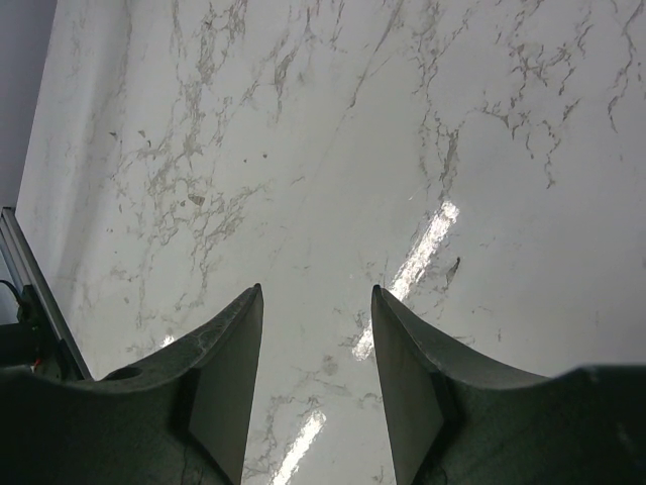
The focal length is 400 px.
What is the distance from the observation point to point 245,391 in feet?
0.378

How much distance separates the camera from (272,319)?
296mm

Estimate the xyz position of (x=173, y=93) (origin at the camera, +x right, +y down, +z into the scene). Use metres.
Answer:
(-0.145, -0.146, 0.383)

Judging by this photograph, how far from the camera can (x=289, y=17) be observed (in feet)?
0.944

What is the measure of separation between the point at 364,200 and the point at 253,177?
0.345 ft

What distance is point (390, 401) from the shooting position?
11.3 cm

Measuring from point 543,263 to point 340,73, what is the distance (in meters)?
0.169

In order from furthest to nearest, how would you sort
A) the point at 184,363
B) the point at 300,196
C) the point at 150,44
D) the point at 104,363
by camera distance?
the point at 104,363, the point at 150,44, the point at 300,196, the point at 184,363

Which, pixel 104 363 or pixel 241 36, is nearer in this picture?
pixel 241 36

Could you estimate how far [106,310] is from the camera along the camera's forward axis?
0.470 metres

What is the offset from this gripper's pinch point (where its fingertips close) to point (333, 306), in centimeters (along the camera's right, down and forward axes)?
(1.0, 2.1, 11.2)

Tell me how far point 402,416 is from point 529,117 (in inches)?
6.30

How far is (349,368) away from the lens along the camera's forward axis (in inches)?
9.93

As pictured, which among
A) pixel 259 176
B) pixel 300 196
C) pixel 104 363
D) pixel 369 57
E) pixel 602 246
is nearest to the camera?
pixel 602 246

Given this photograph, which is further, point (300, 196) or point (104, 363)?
point (104, 363)

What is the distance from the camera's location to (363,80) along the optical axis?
0.248m

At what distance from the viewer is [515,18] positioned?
19.3 centimetres

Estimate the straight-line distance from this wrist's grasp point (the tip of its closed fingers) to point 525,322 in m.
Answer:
0.110

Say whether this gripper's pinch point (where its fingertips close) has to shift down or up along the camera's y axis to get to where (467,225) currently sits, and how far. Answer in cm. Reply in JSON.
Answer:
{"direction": "up", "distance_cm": 3.0}

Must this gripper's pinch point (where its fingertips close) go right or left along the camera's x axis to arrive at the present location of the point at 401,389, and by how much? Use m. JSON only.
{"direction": "right", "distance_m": 0.022}

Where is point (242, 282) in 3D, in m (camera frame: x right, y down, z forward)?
(-0.063, 0.031, 0.317)

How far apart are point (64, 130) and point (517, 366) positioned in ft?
2.066

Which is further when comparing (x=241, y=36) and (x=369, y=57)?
(x=241, y=36)

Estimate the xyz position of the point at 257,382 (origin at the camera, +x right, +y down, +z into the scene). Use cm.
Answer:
(-4.9, 10.8, 30.5)

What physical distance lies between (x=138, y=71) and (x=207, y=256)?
0.774ft

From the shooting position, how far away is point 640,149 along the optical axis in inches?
6.42

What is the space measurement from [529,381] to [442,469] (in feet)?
0.071
